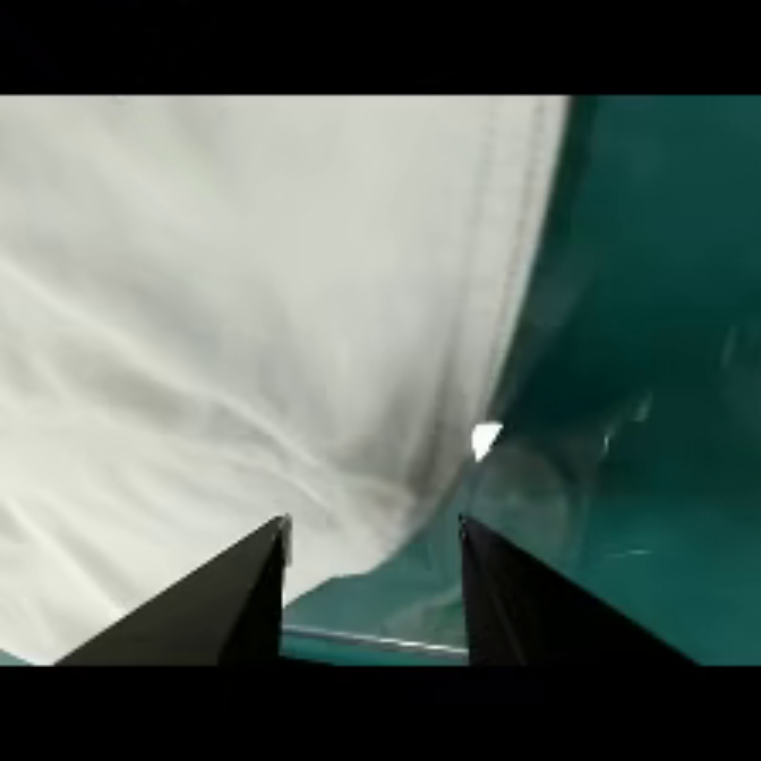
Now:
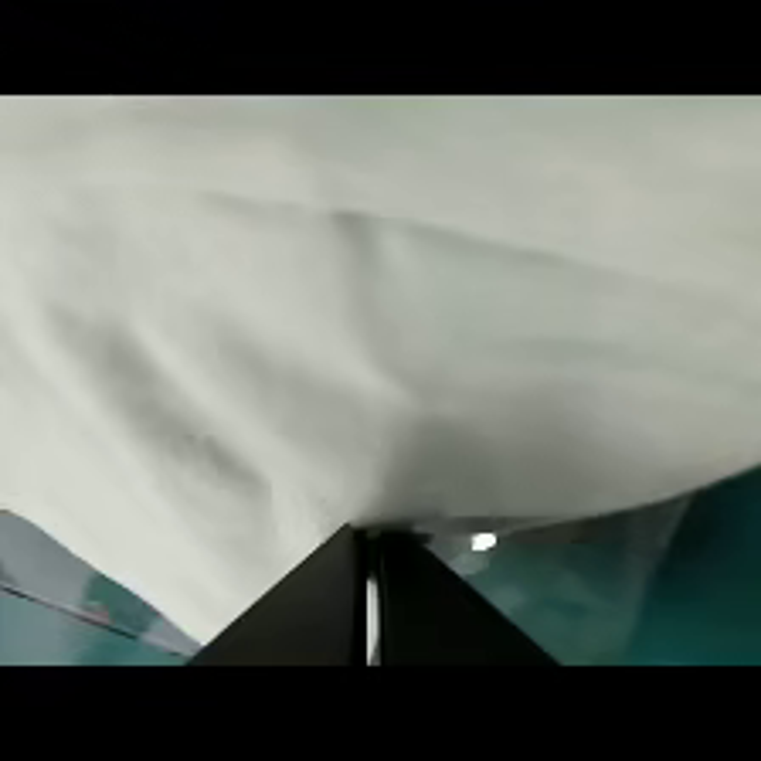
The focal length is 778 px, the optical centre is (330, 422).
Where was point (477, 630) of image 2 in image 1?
on the gripper
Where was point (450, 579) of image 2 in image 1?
on the gripper
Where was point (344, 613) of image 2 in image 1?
on the gripper
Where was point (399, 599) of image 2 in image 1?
on the gripper
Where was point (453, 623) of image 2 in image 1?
on the gripper
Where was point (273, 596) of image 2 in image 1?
on the gripper
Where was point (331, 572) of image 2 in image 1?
on the gripper
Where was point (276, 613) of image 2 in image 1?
on the gripper
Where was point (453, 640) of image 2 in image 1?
on the gripper
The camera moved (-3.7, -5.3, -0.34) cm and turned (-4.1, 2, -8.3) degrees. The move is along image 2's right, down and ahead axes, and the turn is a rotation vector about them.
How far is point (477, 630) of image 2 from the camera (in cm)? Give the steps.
Same point in image 1: it moves with the camera, so can't triangulate
Depth ≈ 11.3 cm
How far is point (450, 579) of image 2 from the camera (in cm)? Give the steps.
Same point in image 1: it moves with the camera, so can't triangulate
Depth ≈ 13.4 cm
